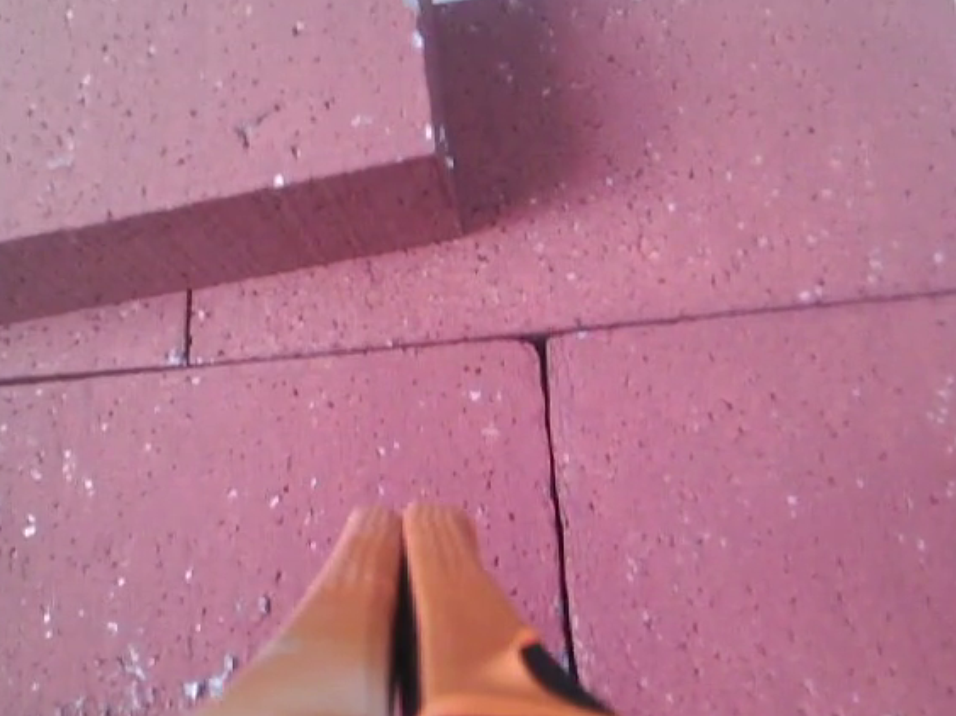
Compared with the fingertips, the brick near (758,465) sits off to the side by 92 millimetres to the right.
Ignoring sideways offset, the brick near (758,465) is ahead of the fingertips along the gripper's axis by 91 millimetres.
